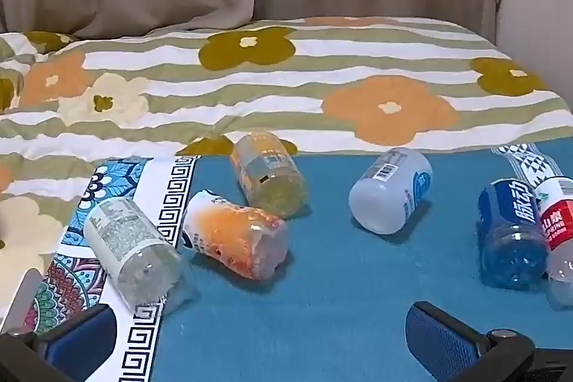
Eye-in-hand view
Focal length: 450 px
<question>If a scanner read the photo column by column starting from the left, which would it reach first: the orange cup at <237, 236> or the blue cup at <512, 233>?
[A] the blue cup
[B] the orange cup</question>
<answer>B</answer>
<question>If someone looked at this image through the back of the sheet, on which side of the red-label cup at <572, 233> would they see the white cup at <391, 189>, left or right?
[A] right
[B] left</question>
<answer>A</answer>
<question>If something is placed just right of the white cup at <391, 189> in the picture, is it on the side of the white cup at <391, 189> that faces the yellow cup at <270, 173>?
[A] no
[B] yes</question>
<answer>A</answer>
